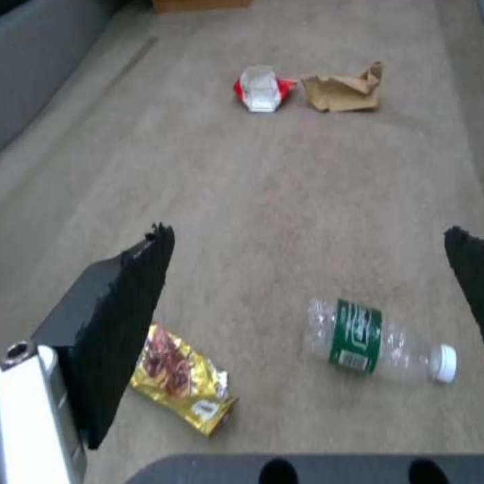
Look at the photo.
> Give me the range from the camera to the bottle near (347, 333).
14.9 inches
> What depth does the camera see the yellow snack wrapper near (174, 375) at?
17.1 inches
